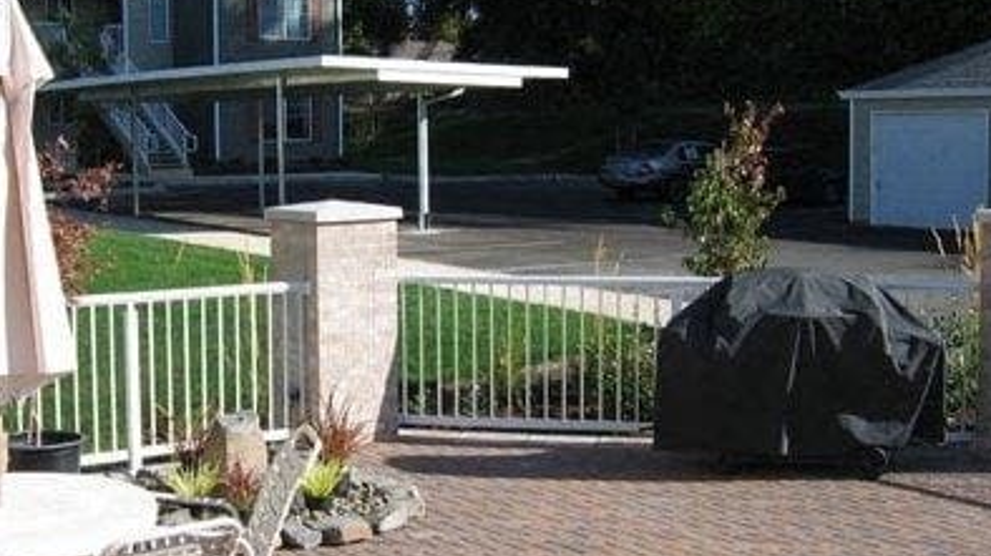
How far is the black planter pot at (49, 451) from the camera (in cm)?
771.1
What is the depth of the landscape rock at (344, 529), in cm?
783.0
